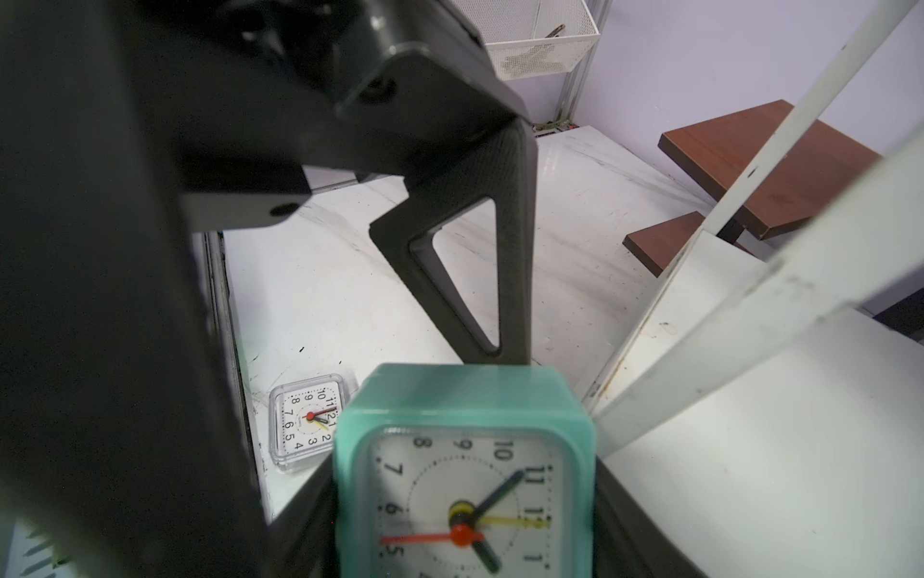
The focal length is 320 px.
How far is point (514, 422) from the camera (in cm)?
7.1
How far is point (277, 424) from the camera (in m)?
0.289
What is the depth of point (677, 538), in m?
0.124
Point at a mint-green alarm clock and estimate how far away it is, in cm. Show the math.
Pixel: (463, 446)
Opposite edges: (335, 471), (593, 471)
Apparent size = 593 - 335 = 258 px
Actual size ≈ 5.8 cm
Depth = focal length · actual size / apparent size = 320 · 5.8 / 258 = 7.2 cm
